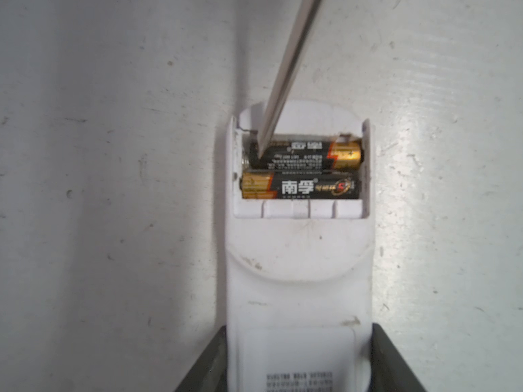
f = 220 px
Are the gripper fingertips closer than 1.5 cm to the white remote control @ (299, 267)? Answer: no
